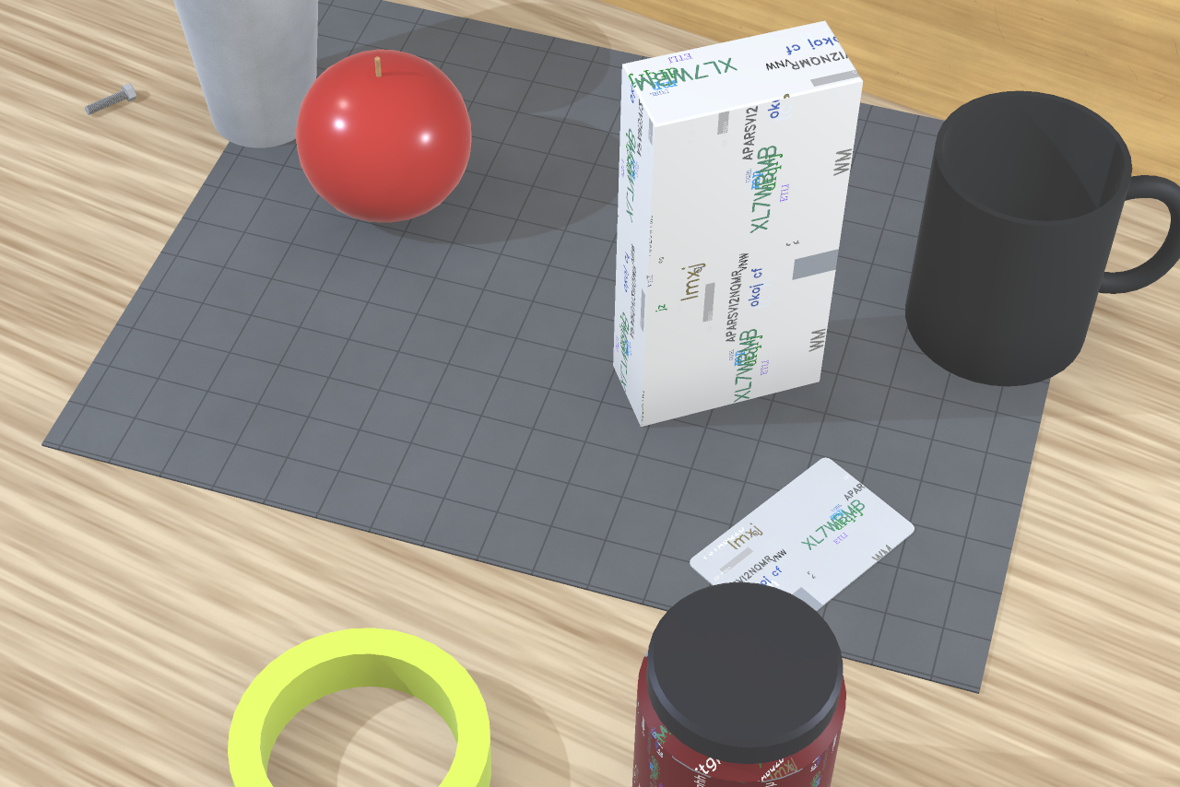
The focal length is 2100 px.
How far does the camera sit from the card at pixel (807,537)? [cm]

around 90.0 centimetres

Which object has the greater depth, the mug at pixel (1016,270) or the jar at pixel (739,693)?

the mug

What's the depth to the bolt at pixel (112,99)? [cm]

around 107.0 centimetres

